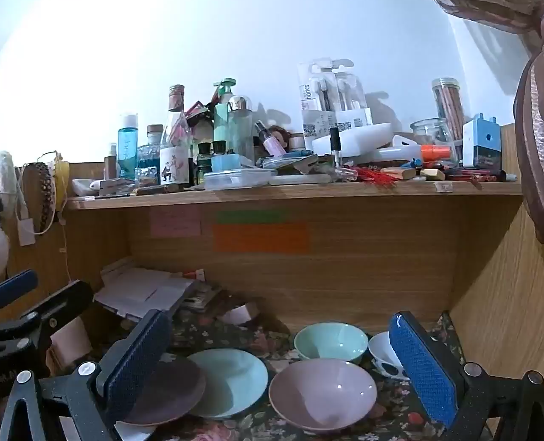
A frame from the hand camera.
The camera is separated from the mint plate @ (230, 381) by 40.4 cm.
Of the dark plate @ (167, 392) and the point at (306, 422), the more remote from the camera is the dark plate @ (167, 392).
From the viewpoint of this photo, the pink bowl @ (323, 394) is 35.2 cm away.
